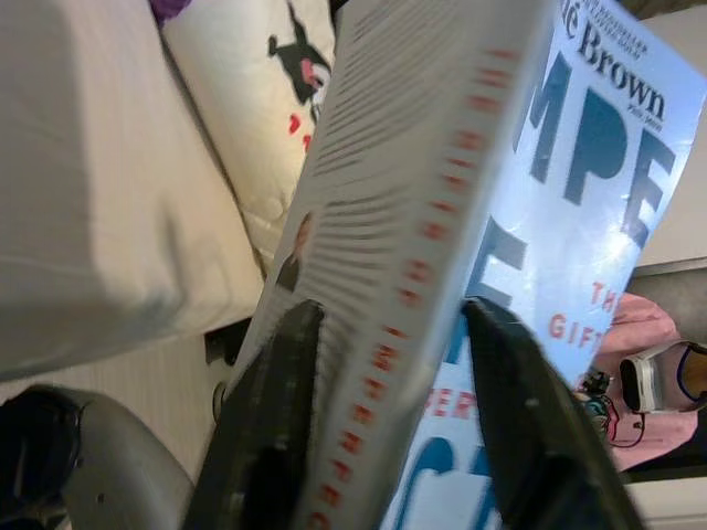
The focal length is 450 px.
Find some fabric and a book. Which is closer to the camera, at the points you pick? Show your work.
Fabric: at (126, 253), depth ≈ 24.1 cm
Book: at (499, 148), depth ≈ 10.2 cm
Comparison: 10.2 < 24.1
Closer: book
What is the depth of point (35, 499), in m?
0.317
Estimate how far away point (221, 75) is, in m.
0.406
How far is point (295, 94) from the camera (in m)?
0.455
